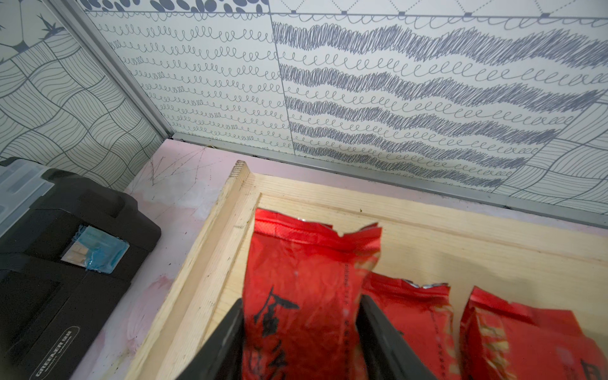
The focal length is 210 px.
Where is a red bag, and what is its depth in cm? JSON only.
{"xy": [416, 309], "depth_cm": 11.9}
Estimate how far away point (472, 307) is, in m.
0.12
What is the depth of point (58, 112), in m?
0.40
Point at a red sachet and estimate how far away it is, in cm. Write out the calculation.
Pixel: (309, 267)
Edge pixels: (243, 293), (358, 306)
Apparent size = sqrt((358 - 243)^2 + (306 - 293)^2) = 116 px
Physical size: about 4.2 cm
Distance = focal length * physical size / apparent size = 210 * 4.2 / 116 = 7.6 cm
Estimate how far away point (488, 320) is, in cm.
11.4
